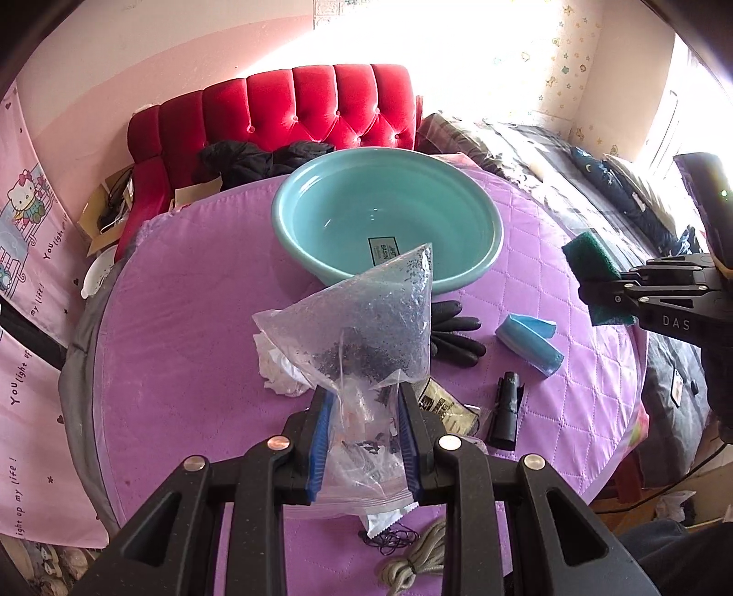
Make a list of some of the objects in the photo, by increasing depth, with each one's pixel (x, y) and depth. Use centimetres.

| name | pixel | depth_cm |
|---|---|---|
| crumpled white tissue | [374, 524] | 20.3 |
| black cord | [398, 536] | 20.6 |
| black cylindrical flashlight | [501, 434] | 23.8 |
| crumpled white tissue | [281, 376] | 25.1 |
| light blue folded case | [527, 336] | 28.3 |
| black glove | [446, 345] | 28.7 |
| turquoise plastic basin | [341, 214] | 39.5 |
| black jacket | [237, 163] | 78.5 |
| cardboard box | [184, 196] | 85.4 |
| red tufted headboard | [343, 106] | 92.0 |

